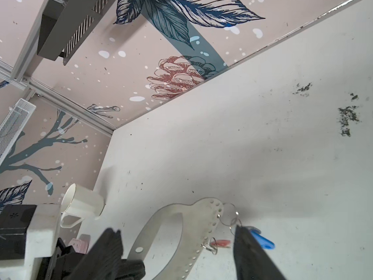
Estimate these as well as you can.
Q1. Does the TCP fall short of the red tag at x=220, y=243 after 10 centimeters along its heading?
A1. yes

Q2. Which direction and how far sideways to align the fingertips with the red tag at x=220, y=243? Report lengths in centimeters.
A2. 7.7 centimeters to the right

